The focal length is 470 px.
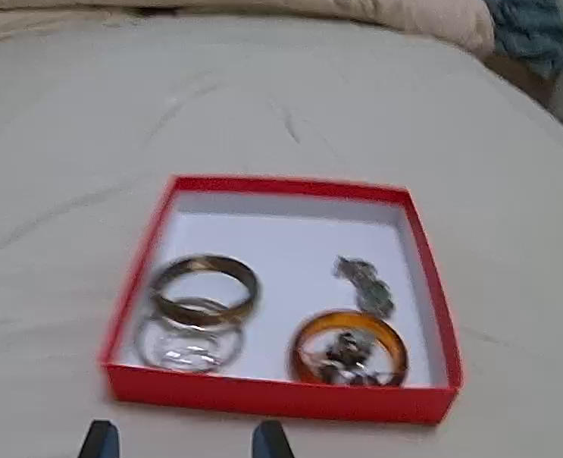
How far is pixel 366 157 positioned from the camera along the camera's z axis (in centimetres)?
54.4

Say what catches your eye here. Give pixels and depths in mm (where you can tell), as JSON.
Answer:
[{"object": "dark bangle", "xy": [208, 287]}, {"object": "watch", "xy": [364, 279], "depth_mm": 347}, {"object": "amber bangle", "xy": [350, 359]}, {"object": "red box", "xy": [280, 396], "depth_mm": 240}]

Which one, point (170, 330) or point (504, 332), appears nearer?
point (170, 330)

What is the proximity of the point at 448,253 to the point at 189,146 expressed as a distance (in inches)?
12.17

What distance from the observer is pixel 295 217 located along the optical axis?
1.352ft

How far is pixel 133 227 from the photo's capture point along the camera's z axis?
0.40m

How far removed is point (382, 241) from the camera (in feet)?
1.29

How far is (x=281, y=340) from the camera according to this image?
302 mm

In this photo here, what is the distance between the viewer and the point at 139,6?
124.5cm

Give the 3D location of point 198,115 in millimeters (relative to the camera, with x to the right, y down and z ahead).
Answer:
(-107, -156, 615)

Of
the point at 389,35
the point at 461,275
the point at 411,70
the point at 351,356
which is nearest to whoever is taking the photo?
the point at 351,356

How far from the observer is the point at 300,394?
0.24 metres

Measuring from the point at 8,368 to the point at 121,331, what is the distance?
0.285 ft

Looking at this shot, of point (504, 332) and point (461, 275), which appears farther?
point (461, 275)

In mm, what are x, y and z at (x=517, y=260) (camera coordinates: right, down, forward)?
(228, 20, 407)

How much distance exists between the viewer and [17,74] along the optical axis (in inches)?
33.14

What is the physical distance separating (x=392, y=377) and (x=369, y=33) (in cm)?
112.4

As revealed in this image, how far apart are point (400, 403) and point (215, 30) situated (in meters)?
1.07
